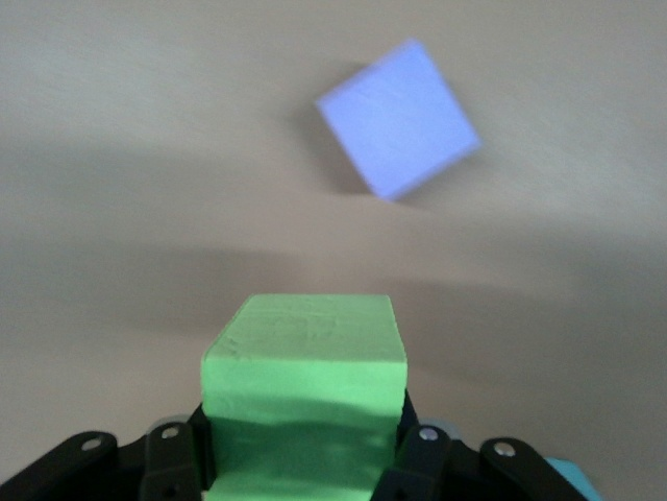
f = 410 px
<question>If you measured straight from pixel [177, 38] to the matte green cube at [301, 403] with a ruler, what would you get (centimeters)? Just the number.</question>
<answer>24.2</answer>
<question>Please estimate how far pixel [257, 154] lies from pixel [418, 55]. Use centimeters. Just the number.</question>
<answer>12.1</answer>
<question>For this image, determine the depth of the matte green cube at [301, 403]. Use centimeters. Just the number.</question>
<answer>12.8</answer>
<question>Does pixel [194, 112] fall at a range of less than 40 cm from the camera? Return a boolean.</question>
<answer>True</answer>
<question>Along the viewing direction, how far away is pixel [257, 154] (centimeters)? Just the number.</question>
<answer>27.1</answer>
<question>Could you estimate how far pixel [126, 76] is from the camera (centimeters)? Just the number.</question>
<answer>26.1</answer>
